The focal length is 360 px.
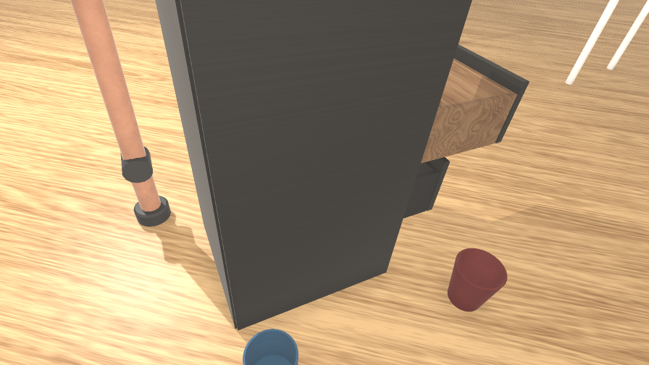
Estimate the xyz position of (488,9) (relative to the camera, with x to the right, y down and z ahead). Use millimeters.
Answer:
(1102, -1160, 2396)

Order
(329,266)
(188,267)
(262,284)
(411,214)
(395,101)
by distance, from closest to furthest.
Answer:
(395,101) < (262,284) < (329,266) < (411,214) < (188,267)

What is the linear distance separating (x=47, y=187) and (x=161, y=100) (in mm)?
456

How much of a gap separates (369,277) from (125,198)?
1.918 feet

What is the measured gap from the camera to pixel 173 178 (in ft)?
2.931

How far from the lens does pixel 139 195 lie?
72.7 centimetres

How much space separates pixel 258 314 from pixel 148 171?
0.345 metres

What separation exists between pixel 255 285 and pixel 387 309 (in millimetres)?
263

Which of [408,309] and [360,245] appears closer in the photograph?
[360,245]

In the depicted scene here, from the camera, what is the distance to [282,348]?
56.1 cm

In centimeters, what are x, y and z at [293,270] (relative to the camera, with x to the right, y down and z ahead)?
(-4.9, 14.1, 57.3)

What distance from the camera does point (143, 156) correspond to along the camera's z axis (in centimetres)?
68.0

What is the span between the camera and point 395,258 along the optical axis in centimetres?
75.6

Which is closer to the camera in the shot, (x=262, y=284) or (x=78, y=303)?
(x=262, y=284)

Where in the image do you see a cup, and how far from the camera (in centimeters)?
[478, 274], 69.0 centimeters

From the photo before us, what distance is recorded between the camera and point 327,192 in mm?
490

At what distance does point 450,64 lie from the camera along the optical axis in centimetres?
44.0

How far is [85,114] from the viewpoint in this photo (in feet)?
3.555
